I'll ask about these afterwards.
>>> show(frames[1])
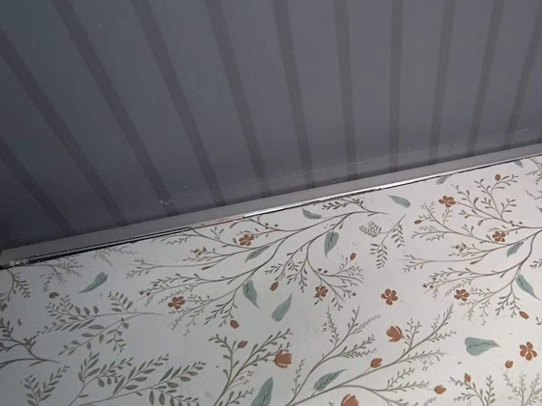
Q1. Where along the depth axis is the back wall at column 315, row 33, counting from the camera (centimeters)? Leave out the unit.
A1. 42.9

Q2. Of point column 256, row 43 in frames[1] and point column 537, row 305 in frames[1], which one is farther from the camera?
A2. point column 256, row 43 in frames[1]

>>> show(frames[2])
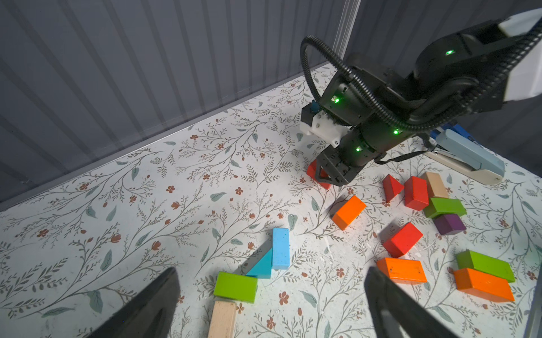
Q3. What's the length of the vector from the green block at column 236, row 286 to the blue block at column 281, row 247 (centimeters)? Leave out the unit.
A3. 8.6

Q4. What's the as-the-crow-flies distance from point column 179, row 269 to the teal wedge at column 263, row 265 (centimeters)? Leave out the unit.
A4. 13.9

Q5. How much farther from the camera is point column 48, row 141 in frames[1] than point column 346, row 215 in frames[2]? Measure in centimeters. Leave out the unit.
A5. 14.4

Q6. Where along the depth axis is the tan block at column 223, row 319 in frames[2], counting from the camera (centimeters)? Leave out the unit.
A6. 25.2

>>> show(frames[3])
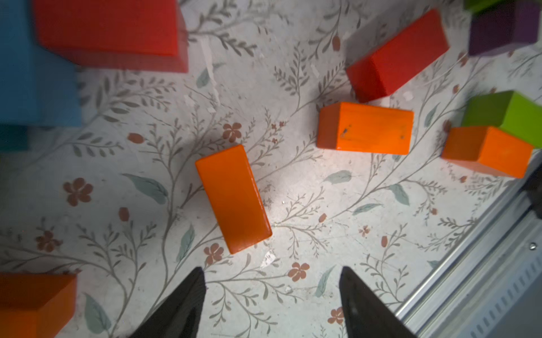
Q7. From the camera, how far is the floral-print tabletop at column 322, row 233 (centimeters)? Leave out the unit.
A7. 16.2

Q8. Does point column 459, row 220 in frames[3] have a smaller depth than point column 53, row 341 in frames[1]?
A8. Yes.

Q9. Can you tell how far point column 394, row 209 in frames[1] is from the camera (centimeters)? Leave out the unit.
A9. 47.6

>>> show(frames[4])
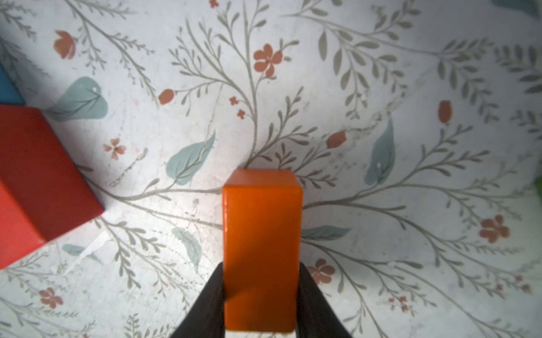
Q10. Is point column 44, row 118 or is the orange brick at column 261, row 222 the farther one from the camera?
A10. point column 44, row 118

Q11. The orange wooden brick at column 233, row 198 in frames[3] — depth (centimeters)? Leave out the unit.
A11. 11.2

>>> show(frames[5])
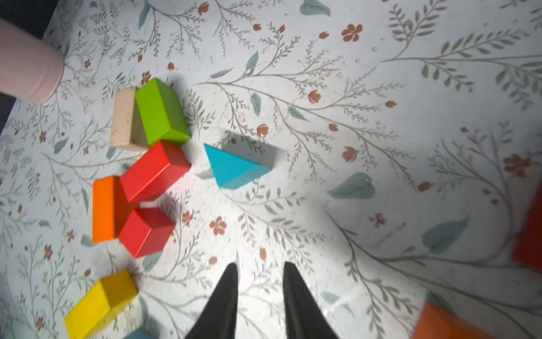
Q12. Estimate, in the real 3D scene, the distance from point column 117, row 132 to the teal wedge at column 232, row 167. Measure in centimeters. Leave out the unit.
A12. 14.2

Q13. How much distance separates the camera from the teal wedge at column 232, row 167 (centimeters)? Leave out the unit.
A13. 15.0

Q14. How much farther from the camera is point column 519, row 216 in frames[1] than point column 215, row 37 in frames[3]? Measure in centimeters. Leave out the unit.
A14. 30.6

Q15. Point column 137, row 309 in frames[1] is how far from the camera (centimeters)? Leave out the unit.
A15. 45.8

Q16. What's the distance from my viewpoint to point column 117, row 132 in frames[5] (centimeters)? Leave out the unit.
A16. 20.0

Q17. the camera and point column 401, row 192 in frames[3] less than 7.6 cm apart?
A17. No.

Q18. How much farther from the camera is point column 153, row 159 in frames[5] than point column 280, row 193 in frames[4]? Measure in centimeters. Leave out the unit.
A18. 10.9

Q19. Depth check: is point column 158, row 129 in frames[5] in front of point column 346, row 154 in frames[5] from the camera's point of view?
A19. No.

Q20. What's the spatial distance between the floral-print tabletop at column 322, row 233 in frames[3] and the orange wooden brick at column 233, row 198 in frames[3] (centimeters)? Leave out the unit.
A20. 9.1

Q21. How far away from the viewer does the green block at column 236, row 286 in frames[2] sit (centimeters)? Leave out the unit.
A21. 27.5

